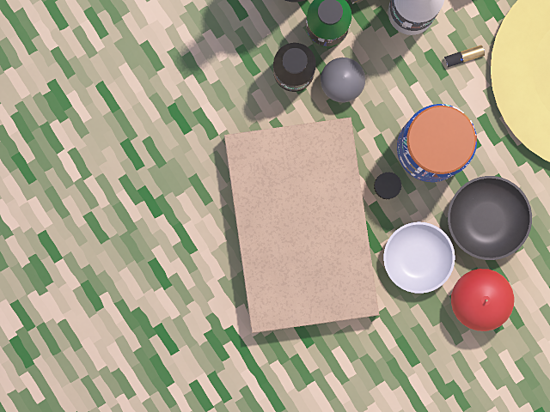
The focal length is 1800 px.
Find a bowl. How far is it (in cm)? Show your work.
Location: (418, 257)
Edge pixels: (383, 257), (454, 257)
Size in pixels = 454 − 383 = 71 px
Actual size ≈ 8.9 cm
Depth = focal length × actual size ÷ size in pixels = 1800 × 8.9 ÷ 71 = 225.6 cm
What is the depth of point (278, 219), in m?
2.253
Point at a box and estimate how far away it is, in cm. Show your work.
Location: (301, 225)
Edge pixels: (287, 126), (315, 324)
Size in pixels = √((315 − 287)² + (324 − 126)²) = 200 px
Actual size ≈ 24.9 cm
Depth = focal length × actual size ÷ size in pixels = 1800 × 24.9 ÷ 200 = 224.1 cm
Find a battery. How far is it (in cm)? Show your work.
Location: (464, 56)
Edge pixels: (445, 62), (484, 49)
Size in pixels = √((484 − 445)² + (62 − 49)²) = 41 px
Actual size ≈ 5.2 cm
Depth = focal length × actual size ÷ size in pixels = 1800 × 5.2 ÷ 41 = 228.3 cm
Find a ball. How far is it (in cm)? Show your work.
Location: (343, 80)
Edge pixels: (320, 79), (364, 79)
Size in pixels = 364 − 320 = 44 px
Actual size ≈ 5.5 cm
Depth = focal length × actual size ÷ size in pixels = 1800 × 5.5 ÷ 44 = 225.0 cm
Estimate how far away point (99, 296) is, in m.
2.286
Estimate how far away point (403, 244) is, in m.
2.283
